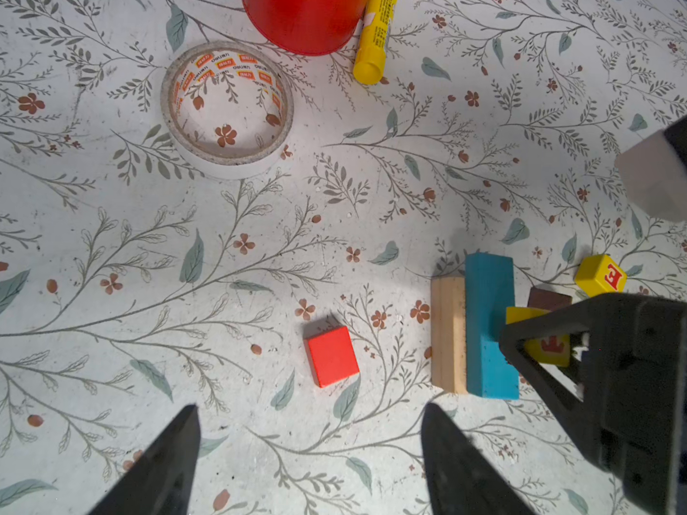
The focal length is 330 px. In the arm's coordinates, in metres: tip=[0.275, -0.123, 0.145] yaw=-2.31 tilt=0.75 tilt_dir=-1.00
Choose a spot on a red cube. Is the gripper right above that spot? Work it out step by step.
Red cube: at (331, 356)
Spot straight below the gripper: (261, 370)
Error right in the picture: about 0.045 m
Error up in the picture: about 0.009 m
Picture right, in the arm's axes = (cos(yaw), sin(yaw)) = (cos(-2.31), sin(-2.31)) = (-0.674, -0.739)
Picture up, in the arm's axes = (-sin(yaw), cos(yaw)) = (0.739, -0.674)
Move = error right * picture right + error up * picture up = 0.045 * (-0.674, -0.739) + 0.009 * (0.739, -0.674) = (-0.024, -0.039) m
New position = tip + move = (0.275, -0.123) + (-0.024, -0.039) = (0.251, -0.162) m
Distance to move = sqrt((-0.024)^2 + (-0.039)^2) = 0.046 m
Lined up (within 0.02 m)? 0.046 >= 0.02, so no
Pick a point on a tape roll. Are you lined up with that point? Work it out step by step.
Tape roll: at (228, 108)
Spot straight below the gripper: (261, 370)
Error right in the picture: about -0.031 m
Error up in the picture: about 0.181 m
Picture right, in the arm's axes = (cos(yaw), sin(yaw)) = (cos(-2.31), sin(-2.31)) = (-0.674, -0.739)
Picture up, in the arm's axes = (-sin(yaw), cos(yaw)) = (0.739, -0.674)
Move = error right * picture right + error up * picture up = -0.031 * (-0.674, -0.739) + 0.181 * (0.739, -0.674) = (0.155, -0.099) m
New position = tip + move = (0.275, -0.123) + (0.155, -0.099) = (0.430, -0.222) m
Distance to move = sqrt(0.155^2 + (-0.099)^2) = 0.184 m
Lined up (within 0.02 m)? 0.184 >= 0.02, so no
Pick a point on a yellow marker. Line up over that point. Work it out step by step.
Yellow marker: at (375, 28)
Spot straight below the gripper: (261, 370)
Error right in the picture: about 0.085 m
Error up in the picture: about 0.252 m
Picture right, in the arm's axes = (cos(yaw), sin(yaw)) = (cos(-2.31), sin(-2.31)) = (-0.674, -0.739)
Picture up, in the arm's axes = (-sin(yaw), cos(yaw)) = (0.739, -0.674)
Move = error right * picture right + error up * picture up = 0.085 * (-0.674, -0.739) + 0.252 * (0.739, -0.674) = (0.129, -0.233) m
New position = tip + move = (0.275, -0.123) + (0.129, -0.233) = (0.404, -0.356) m
Distance to move = sqrt(0.129^2 + (-0.233)^2) = 0.266 m
Lined up before moving (within 0.02 m)? 0.266 >= 0.02, so no
